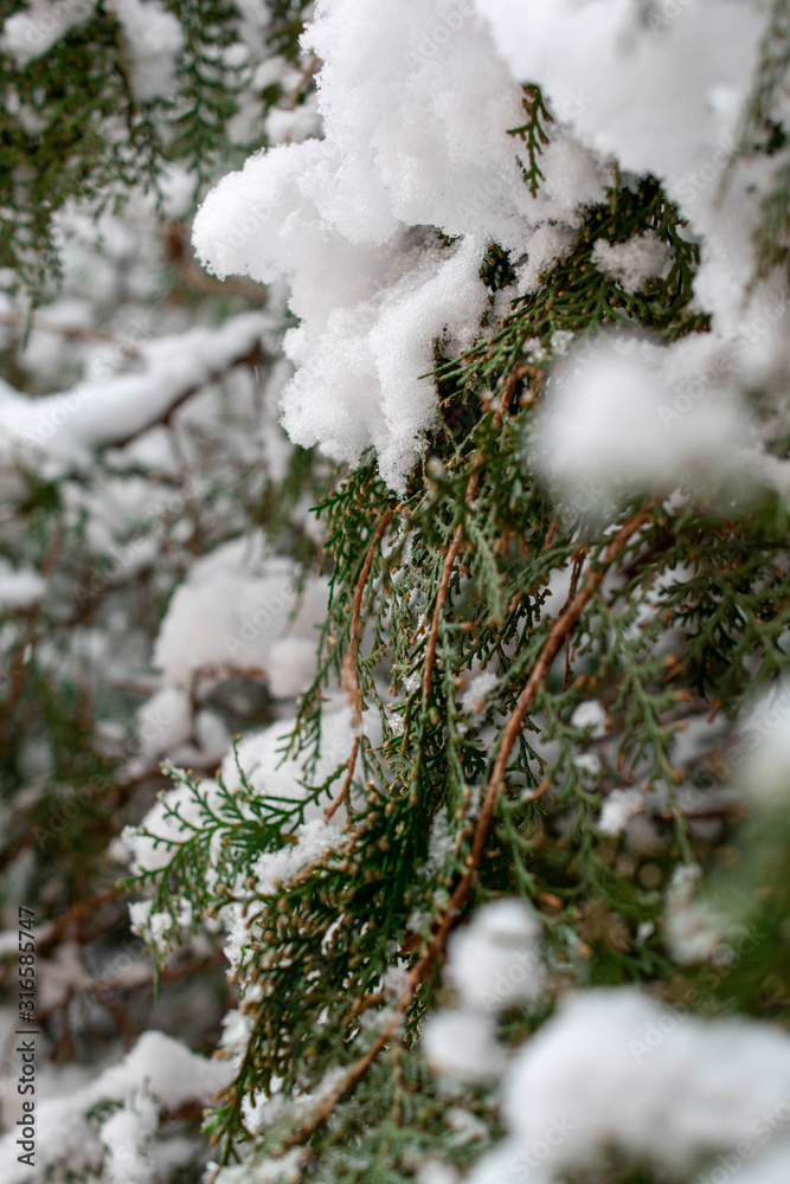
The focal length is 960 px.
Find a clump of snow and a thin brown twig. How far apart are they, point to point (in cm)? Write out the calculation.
Clump of snow: pixel (642, 428), depth ~ 23.7 cm
Thin brown twig: pixel (482, 825), depth ~ 25.9 cm
Difference across the image ~ 11.0 cm
Depth difference = 25.9 - 23.7 = 2.2 cm
Straight-line distance = sqrt(difference across the image**2 + depth difference**2) = sqrt(11.0**2 + 2.2**2) = 11.2 cm
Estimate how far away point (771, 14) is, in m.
0.21
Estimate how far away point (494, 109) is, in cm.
26.9
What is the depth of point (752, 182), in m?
0.23
